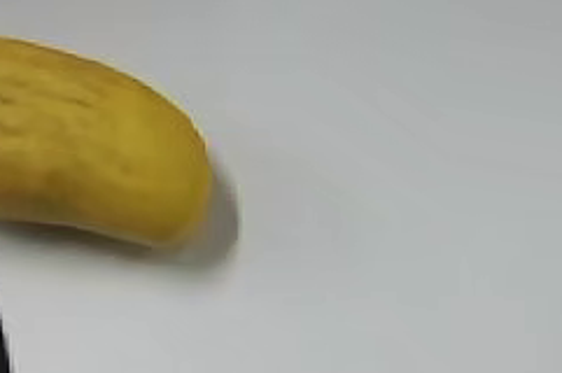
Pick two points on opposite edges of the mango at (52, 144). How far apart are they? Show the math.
True size ≈ 5.6 cm
Endpoints: (39, 222), (69, 54)
Size in pixels = √((69 - 39)² + (222 - 54)²) = 171 px
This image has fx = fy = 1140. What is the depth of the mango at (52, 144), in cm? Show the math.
Distance from the camera = focal length · true size / size in pixels = 1140 · 5.6 / 171 = 37.3 cm
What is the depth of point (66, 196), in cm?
36.5
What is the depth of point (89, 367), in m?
0.378
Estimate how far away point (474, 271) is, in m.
0.393
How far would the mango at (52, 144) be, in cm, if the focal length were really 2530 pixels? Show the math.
Distance from the camera = focal length · true size / size in pixels = 2530 · 5.6 / 171 = 82.9 cm
